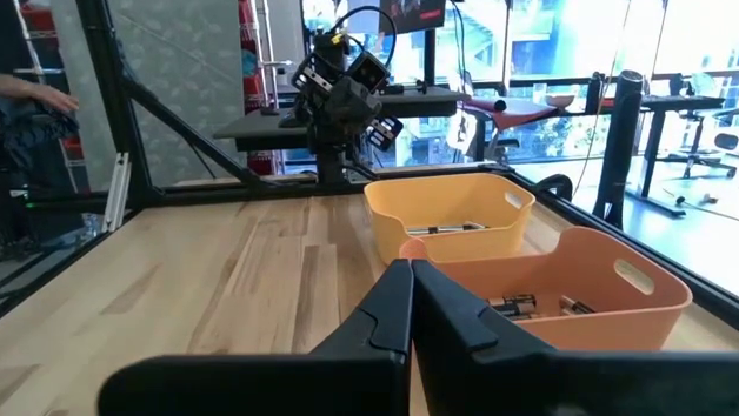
The distance from the camera to pixel (567, 384) is 3.5 centimeters.
Comparing pixel (666, 152) and pixel (18, 208), the smaller distance from the camera belongs to pixel (18, 208).
Pixel (251, 88) has a depth from the camera of 222.3 centimeters.
From the viewpoint of this photo, pixel (80, 192) is 75.1 centimeters away.
